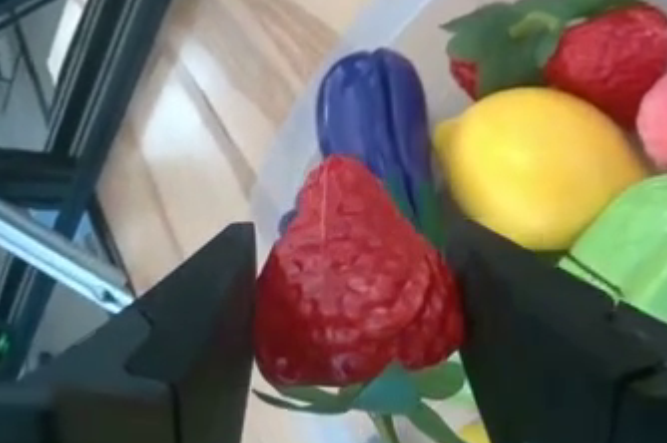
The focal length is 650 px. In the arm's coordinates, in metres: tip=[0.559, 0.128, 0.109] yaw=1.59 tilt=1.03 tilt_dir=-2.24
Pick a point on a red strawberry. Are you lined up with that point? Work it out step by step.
Red strawberry: at (356, 282)
Where the gripper would land, going straight down: (353, 244)
Gap right in the picture ≈ 0.011 m
Gap up in the picture ≈ -0.006 m
Picture right, in the arm's axes = (cos(yaw), sin(yaw)) = (cos(1.59), sin(1.59)) = (-0.019, 1.000)
Picture up, in the arm's axes = (-sin(yaw), cos(yaw)) = (-1.000, -0.019)
Move = gap right × picture right + gap up × picture up = 0.011 × (-0.019, 1.000) + (-0.006) × (-1.000, -0.019) = (0.006, 0.011) m
New position = tip + move = (0.559, 0.128) + (0.006, 0.011) = (0.565, 0.139) m
Distance to move = √(0.006² + 0.011²) = 0.013 m
Lined up (within 0.02 m)? 0.013 < 0.02, so yes
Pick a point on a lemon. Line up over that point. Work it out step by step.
Lemon: at (538, 158)
Where the gripper would land, going straight down: (353, 244)
Gap right in the picture ≈ -0.007 m (as if seen from straight overhead; perspective puts the point's pixel right of the landing spot)
Gap up in the picture ≈ 0.023 m
Picture right, in the arm's axes = (cos(yaw), sin(yaw)) = (cos(1.59), sin(1.59)) = (-0.019, 1.000)
Picture up, in the arm's axes = (-sin(yaw), cos(yaw)) = (-1.000, -0.019)
Move = gap right × picture right + gap up × picture up = -0.007 × (-0.019, 1.000) + 0.023 × (-1.000, -0.019) = (-0.023, -0.007) m
New position = tip + move = (0.559, 0.128) + (-0.023, -0.007) = (0.536, 0.121) m
Distance to move = √((-0.023)² + (-0.007)²) = 0.024 m
Lined up before moving (within 0.02 m)? 0.024 ≥ 0.02, so no
